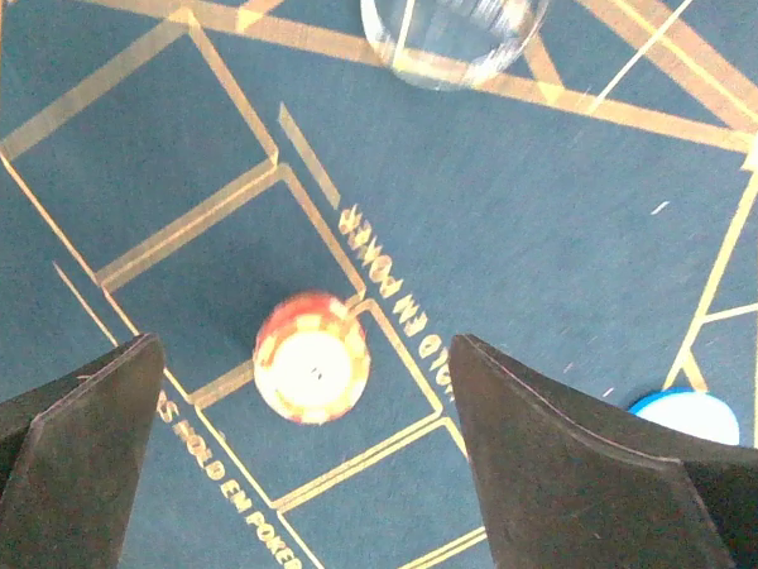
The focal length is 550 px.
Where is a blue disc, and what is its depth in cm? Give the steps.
Location: (692, 415)
Edges: (639, 395), (740, 426)
Span in the image = √((740 − 639)² + (426 − 395)²) = 106 px
Actual span ≈ 4.6 cm
Depth = focal length × actual span ÷ span in the image = 550 × 4.6 ÷ 106 = 23.9 cm
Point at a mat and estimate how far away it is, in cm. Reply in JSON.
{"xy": [561, 254], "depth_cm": 21.2}
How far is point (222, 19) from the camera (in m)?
0.19
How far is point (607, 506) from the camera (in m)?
0.07
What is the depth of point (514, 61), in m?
0.19
